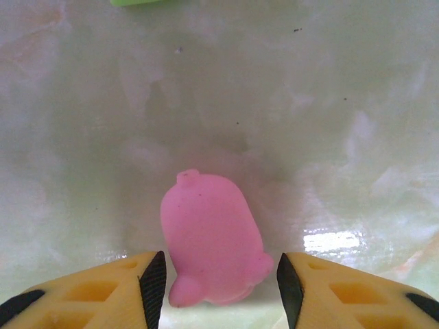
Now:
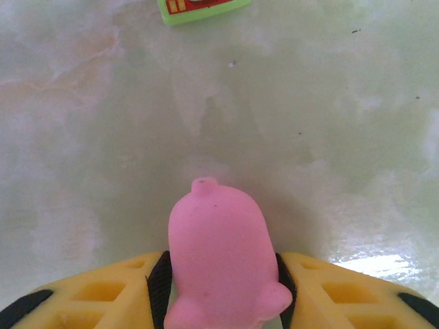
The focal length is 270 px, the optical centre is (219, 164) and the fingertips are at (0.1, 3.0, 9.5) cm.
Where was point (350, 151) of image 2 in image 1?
[281, 143]
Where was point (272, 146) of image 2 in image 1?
[211, 133]
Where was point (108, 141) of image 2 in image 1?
[54, 117]
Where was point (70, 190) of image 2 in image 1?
[16, 161]
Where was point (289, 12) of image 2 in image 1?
[237, 5]
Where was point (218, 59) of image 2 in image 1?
[165, 44]
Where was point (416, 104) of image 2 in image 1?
[343, 105]
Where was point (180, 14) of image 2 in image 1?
out of view
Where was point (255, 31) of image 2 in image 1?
[202, 21]
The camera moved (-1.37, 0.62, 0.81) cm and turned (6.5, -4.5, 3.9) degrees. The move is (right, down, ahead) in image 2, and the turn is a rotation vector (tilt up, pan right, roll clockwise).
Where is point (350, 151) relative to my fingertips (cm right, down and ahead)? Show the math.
Same point in image 1: (281, 143)
Lens distortion: small
With the camera's turn undone = (281, 143) rotated by (-6.5, 4.5, -3.9) degrees = (303, 169)
Shift in x = 303 - 350 = -47 px
Pixels from centre = 303 - 219 = 84 px
Depth = (focal length · move right - pixels from centre · move ahead) / shift = (270 · (-1.37) - 84 · 0.81) / (-47) = (-369.9 - 68.04) / (-47) = -437.94 / (-47) = 9.3 cm
Right of the camera = (x - centre x) · depth / focal length = (350 - 219) · 9.3 / 270 = 4.5 cm
Down from the camera = (y - centre y) · depth / focal length = (151 - 164) · 9.3 / 270 = -0.4 cm
From the fingertips = (right, down, depth) - fingertips = (4.5, -0.4, 9.3) - (0.1, 3.0, 9.5) = (4.4, -3.4, -0.2) cm
Between the fingers? no
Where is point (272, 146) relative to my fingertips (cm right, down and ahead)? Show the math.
Same point in image 1: (211, 133)
Lens distortion: small
With the camera's turn undone = (211, 133) rotated by (-6.5, 4.5, -3.9) degrees = (231, 164)
Shift in x = 231 - 272 = -41 px
Pixels from centre = 231 - 219 = 12 px
Depth = (focal length · move right - pixels from centre · move ahead) / shift = (270 · (-1.37) - 12 · 0.81) / (-41) = (-369.9 - 9.72) / (-41) = -379.62 / (-41) = 9.3 cm
Right of the camera = (x - centre x) · depth / focal length = (272 - 219) · 9.3 / 270 = 1.8 cm
Down from the camera = (y - centre y) · depth / focal length = (146 - 164) · 9.3 / 270 = -0.6 cm
From the fingertips = (right, down, depth) - fingertips = (1.8, -0.6, 9.3) - (0.1, 3.0, 9.5) = (1.7, -3.6, -0.2) cm
Between the fingers? no
